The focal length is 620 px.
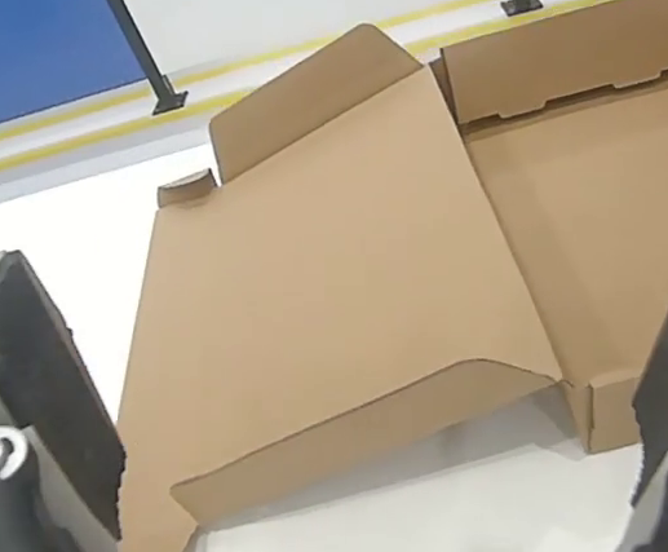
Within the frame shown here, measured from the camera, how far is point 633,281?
14.74 inches

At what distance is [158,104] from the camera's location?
259.4 centimetres

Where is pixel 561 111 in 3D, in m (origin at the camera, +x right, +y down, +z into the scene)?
(0.187, -0.134, 0.498)

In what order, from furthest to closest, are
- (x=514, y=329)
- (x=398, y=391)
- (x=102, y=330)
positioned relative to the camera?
(x=102, y=330) → (x=514, y=329) → (x=398, y=391)

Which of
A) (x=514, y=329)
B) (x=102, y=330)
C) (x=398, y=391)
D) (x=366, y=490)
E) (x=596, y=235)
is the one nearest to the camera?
(x=398, y=391)

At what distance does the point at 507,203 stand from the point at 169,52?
7.724 feet

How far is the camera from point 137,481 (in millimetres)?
374

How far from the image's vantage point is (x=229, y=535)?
34.2 cm

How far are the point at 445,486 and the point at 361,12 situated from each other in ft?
7.800

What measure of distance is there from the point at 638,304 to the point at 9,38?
2.694 meters

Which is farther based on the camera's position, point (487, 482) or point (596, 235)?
point (596, 235)

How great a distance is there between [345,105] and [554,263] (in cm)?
20.6

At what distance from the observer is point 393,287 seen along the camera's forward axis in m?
0.370

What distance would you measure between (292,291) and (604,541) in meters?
0.232

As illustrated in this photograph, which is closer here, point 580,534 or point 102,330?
point 580,534

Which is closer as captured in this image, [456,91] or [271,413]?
[271,413]

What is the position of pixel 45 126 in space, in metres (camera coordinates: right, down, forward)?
(-1.309, -0.679, 2.806)

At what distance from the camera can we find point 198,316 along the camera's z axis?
1.479 ft

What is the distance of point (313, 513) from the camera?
336 mm

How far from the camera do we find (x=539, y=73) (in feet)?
1.590

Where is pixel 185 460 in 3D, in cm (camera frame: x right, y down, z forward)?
(-8.7, 10.9, 36.9)

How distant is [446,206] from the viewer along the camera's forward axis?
384 mm

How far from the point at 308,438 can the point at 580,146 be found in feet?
1.033
